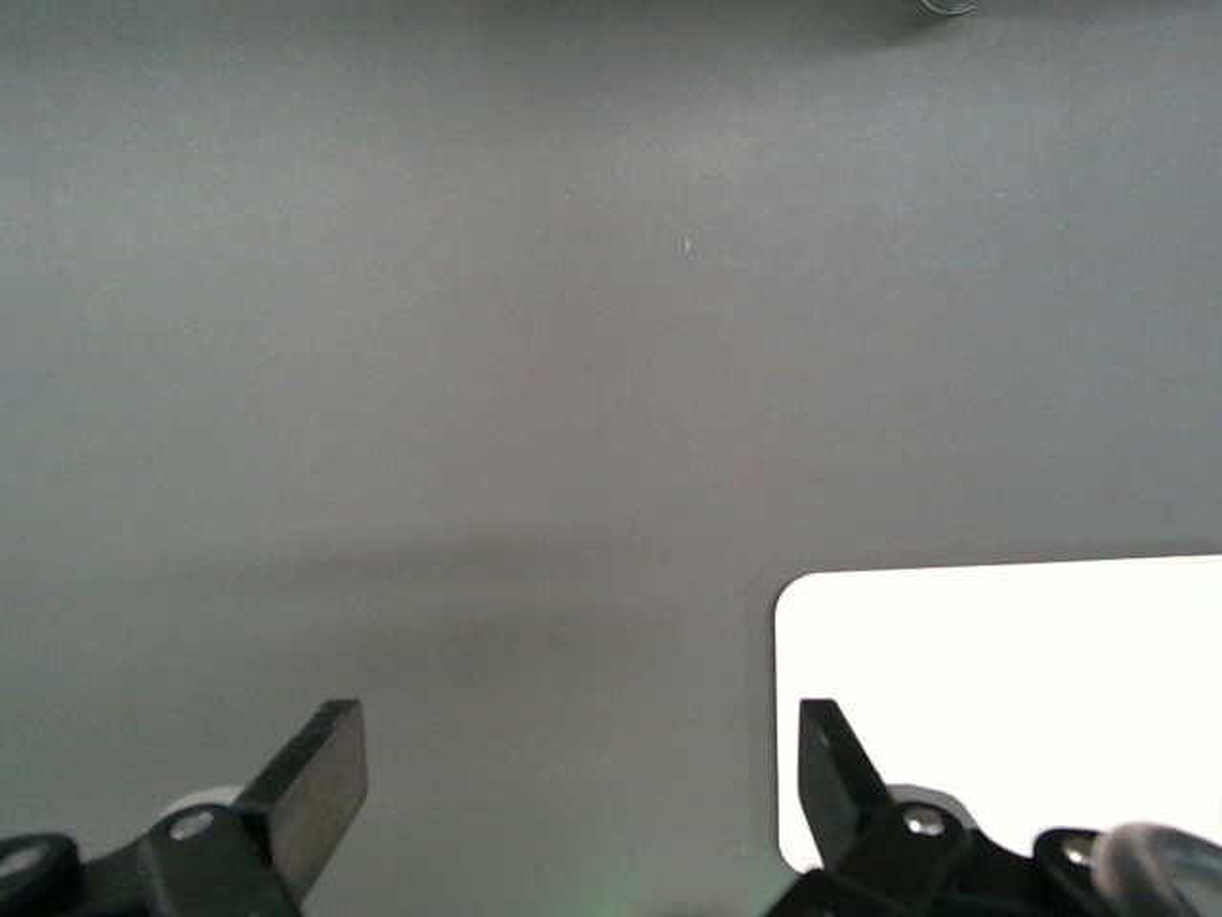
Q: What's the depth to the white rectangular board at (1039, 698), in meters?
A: About 0.577 m.
